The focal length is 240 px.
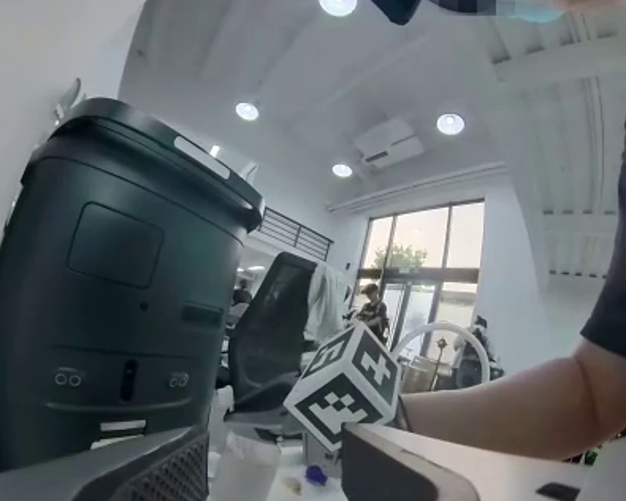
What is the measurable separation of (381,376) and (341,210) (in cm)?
721.1

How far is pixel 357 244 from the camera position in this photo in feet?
22.576

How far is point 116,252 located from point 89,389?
257 mm

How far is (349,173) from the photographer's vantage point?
6.393m

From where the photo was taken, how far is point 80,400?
0.805ft

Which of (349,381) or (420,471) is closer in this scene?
(420,471)

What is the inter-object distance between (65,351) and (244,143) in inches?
255.14

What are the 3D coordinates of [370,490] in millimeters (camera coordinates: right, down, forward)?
(24, 82, 58)

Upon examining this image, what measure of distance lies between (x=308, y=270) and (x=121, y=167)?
674 mm

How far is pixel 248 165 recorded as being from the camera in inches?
242.54

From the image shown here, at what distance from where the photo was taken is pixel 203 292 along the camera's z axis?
497mm

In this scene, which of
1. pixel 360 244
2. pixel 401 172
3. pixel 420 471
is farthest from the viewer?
pixel 360 244

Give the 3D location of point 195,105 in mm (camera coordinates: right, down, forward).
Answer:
(-2554, -3495, 4961)

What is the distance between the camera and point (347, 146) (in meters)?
5.889

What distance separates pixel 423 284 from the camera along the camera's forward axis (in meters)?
5.206

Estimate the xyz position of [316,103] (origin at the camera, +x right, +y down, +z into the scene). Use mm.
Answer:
(131, -3147, 4980)

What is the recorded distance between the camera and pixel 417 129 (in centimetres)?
480.6

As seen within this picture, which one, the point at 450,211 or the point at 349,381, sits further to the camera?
the point at 450,211

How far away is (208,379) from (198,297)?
0.749 feet

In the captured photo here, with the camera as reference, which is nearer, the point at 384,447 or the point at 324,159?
the point at 384,447

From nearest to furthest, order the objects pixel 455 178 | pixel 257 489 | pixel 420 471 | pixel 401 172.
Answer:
pixel 420 471
pixel 257 489
pixel 455 178
pixel 401 172

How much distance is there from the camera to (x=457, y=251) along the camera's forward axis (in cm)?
487.6

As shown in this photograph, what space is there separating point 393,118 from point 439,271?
326.2cm
